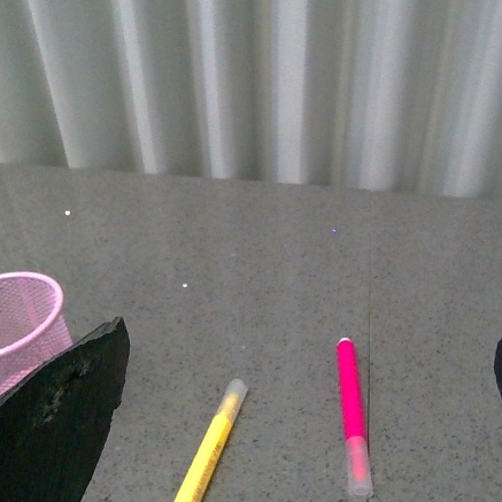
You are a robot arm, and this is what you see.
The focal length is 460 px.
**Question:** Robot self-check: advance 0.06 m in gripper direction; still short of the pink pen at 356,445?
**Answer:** Yes

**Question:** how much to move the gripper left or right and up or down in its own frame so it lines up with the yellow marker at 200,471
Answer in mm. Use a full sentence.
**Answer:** The gripper should go 58 mm to the left and 209 mm down.

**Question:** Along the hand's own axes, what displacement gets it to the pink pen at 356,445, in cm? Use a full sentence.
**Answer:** Shift 4.8 cm to the right, 21.4 cm down and 12.9 cm forward.

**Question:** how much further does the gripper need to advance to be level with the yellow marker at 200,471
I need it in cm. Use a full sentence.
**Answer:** Depth-wise, along the approach, the yellow marker at 200,471 lies in front of the fingers by 10.6 cm.

